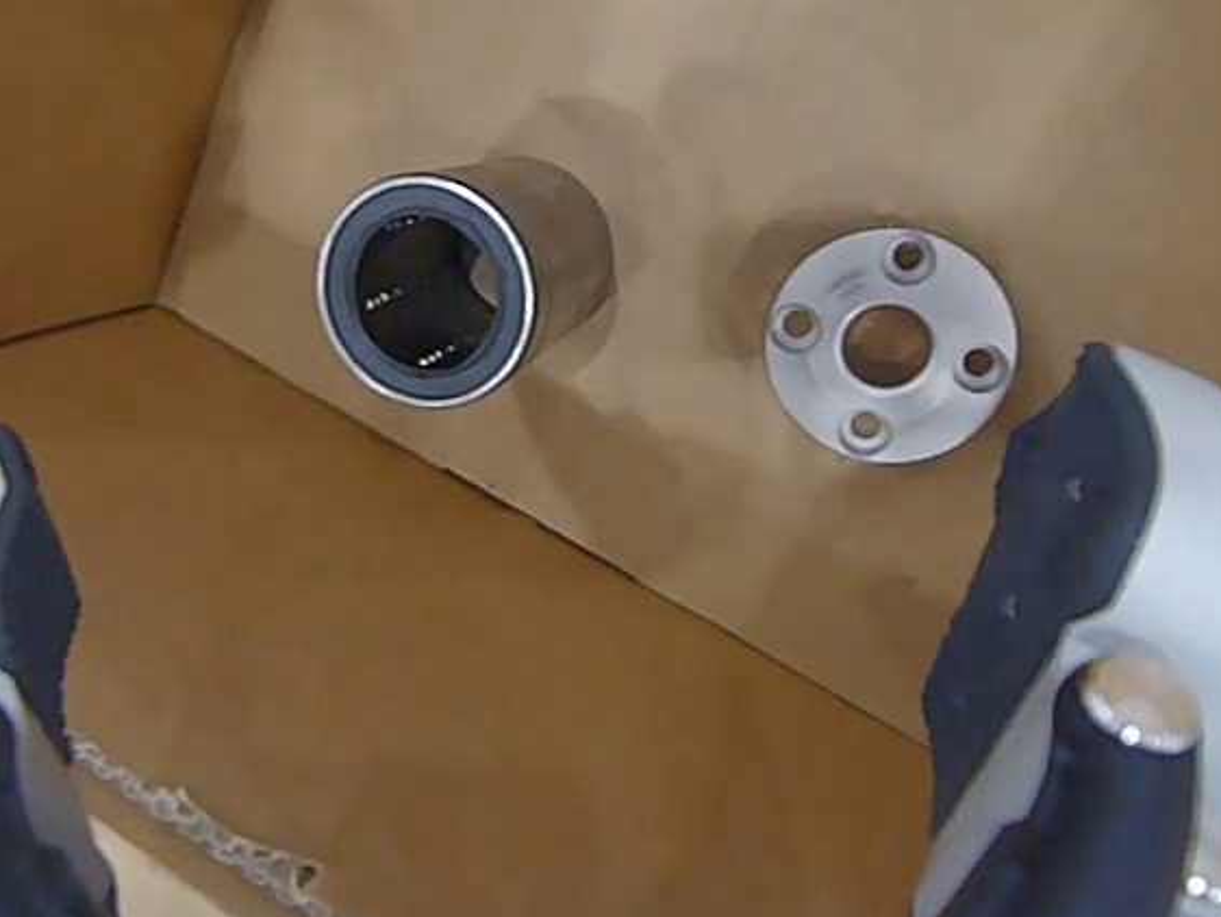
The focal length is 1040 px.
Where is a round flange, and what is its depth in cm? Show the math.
Position in the image: (894, 346)
Endpoints: (804, 259), (977, 431)
Span in pixels = sqrt((977 - 804)**2 + (431 - 259)**2) = 244 px
Physical span ~ 5.6 cm
Depth = focal length * physical span / span in pixels = 1040 * 5.6 / 244 = 23.9 cm
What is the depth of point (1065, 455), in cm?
9.6
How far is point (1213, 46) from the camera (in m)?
0.222
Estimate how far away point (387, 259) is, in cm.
23.1
